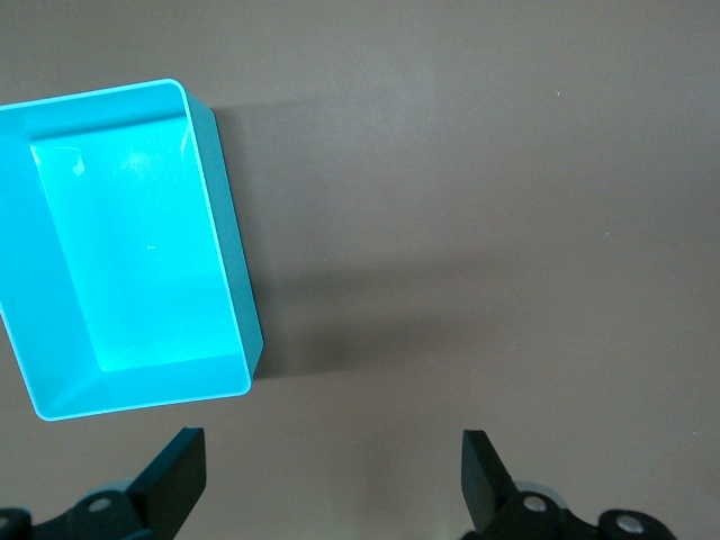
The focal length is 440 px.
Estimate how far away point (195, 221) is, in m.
0.522
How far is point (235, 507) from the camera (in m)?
0.618
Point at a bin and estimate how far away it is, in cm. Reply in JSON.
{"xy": [125, 241], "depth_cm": 52.8}
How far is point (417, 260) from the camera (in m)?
0.533
